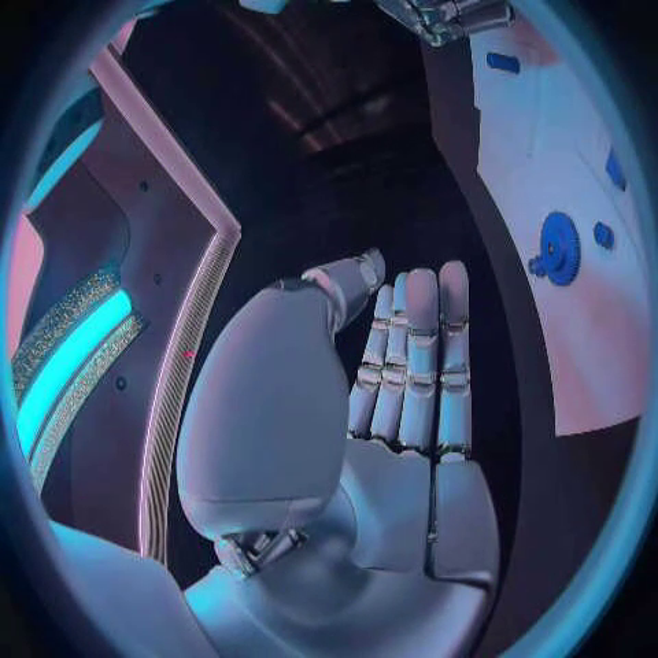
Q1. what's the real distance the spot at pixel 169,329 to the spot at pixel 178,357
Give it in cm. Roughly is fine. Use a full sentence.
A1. The distance from the spot at pixel 169,329 to the spot at pixel 178,357 is 21 centimetres.

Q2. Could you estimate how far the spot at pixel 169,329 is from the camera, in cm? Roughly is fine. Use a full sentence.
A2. Looking through the camera, the spot at pixel 169,329 is about 126 centimetres away.

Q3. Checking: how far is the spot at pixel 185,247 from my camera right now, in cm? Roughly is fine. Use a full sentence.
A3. The spot at pixel 185,247 appears at a camera distance of 137 centimetres.

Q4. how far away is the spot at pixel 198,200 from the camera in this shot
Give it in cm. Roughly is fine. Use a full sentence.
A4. The spot at pixel 198,200 sits 142 centimetres from the camera.

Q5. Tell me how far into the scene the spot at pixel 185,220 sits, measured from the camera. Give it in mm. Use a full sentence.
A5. The camera sees the spot at pixel 185,220 at a depth of 1340 millimetres.

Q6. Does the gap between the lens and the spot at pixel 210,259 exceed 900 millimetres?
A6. yes

